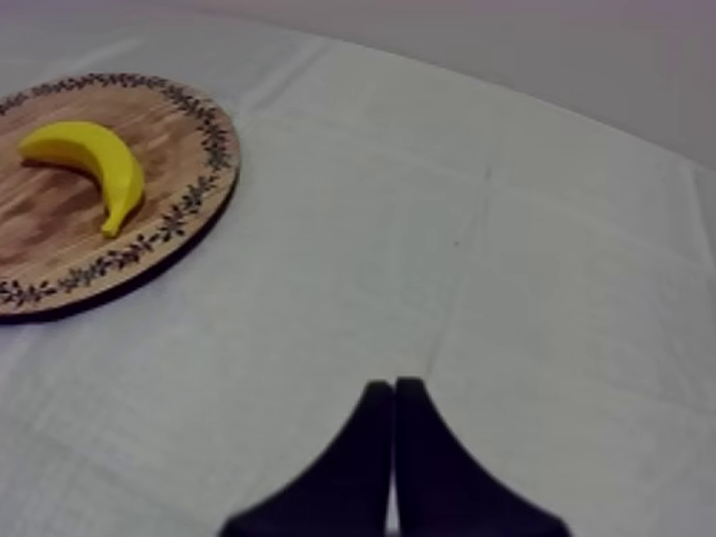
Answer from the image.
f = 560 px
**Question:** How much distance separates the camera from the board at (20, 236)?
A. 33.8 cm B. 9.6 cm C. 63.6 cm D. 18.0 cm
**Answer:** A

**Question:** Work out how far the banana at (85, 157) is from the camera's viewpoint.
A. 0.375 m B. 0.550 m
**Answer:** A

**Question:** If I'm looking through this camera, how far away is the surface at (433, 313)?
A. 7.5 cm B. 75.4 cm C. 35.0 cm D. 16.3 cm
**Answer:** C

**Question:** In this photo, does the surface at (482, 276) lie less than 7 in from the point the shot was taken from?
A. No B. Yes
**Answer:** A

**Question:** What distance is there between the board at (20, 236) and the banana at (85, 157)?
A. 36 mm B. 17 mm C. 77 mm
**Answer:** C

